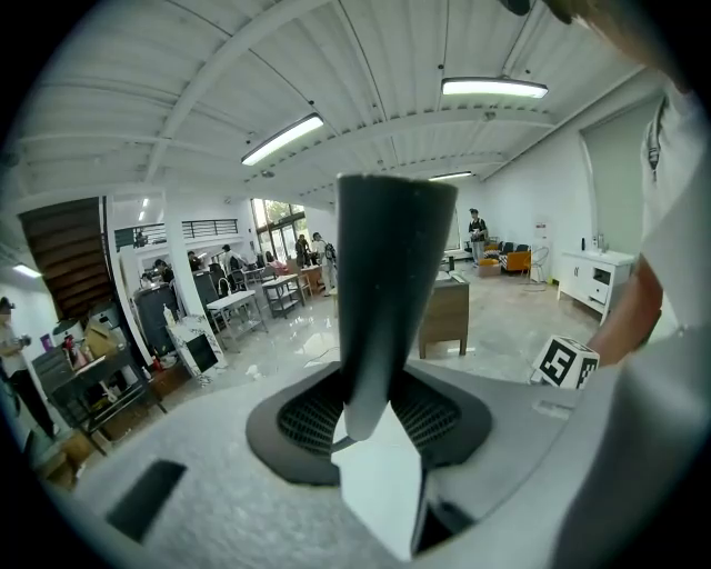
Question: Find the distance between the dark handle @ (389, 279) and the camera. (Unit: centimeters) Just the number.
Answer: 5.2

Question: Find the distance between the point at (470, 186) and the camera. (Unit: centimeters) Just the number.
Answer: 434.4

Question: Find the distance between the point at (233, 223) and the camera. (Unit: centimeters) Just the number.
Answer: 544.1

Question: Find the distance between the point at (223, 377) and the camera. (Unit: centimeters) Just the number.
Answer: 156.9

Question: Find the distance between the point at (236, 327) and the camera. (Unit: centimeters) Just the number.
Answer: 246.7

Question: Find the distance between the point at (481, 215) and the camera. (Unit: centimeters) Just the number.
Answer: 451.5

